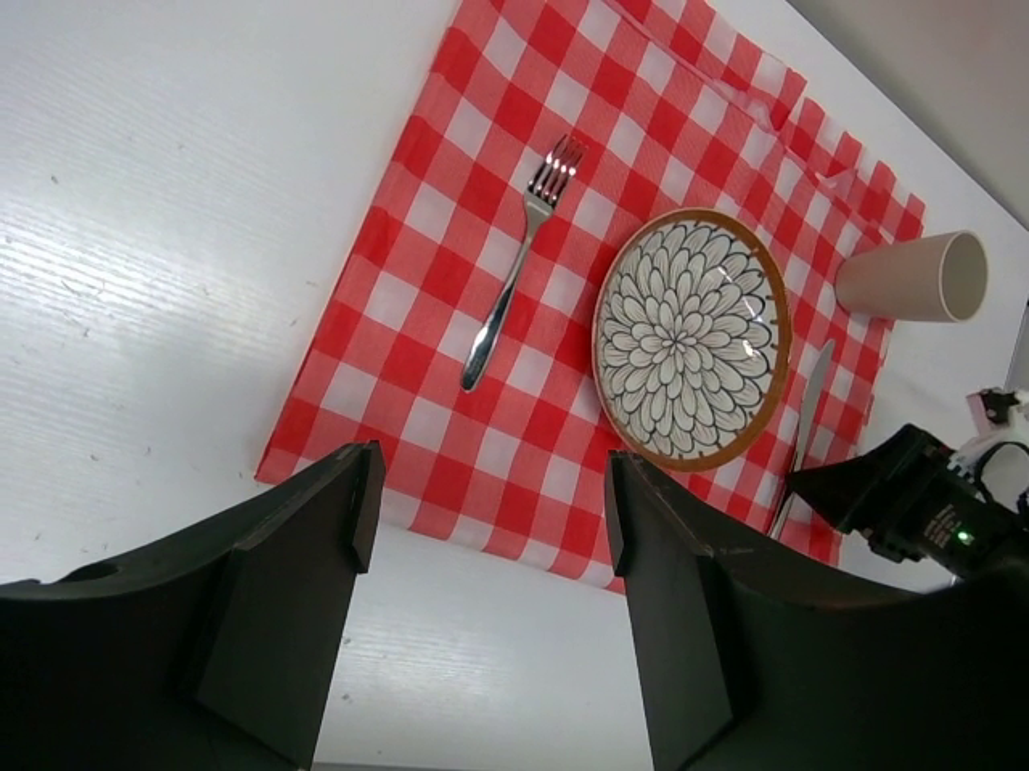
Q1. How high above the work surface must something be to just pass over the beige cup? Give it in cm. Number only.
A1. 10.3

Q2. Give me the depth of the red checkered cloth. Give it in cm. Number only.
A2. 49.8

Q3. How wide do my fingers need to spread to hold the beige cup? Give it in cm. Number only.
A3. 6.8

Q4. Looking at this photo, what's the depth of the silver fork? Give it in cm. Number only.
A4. 45.3

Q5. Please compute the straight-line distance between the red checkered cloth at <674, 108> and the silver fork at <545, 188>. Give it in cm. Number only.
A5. 13.8

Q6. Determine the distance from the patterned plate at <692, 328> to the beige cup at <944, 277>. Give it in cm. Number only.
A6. 25.1

